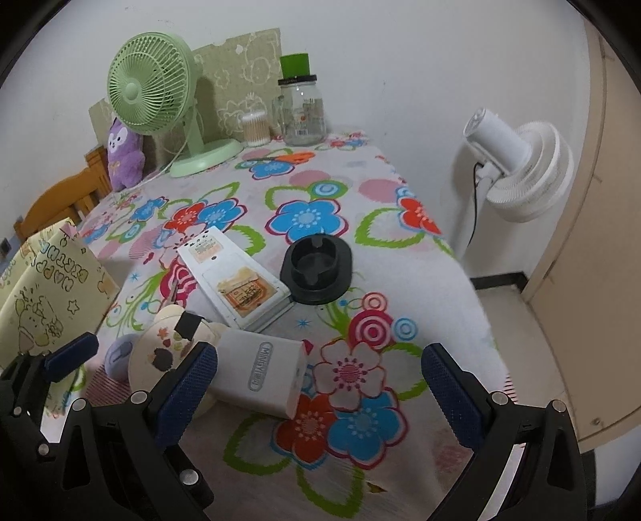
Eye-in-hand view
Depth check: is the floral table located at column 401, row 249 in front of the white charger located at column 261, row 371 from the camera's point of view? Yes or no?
no
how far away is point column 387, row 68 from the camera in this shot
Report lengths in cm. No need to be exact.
41 cm
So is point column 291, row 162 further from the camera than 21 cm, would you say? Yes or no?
yes
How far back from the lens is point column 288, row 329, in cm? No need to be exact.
16 cm
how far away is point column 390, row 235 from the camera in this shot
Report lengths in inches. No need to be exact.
8 in
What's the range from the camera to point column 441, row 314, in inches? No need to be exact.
6 in
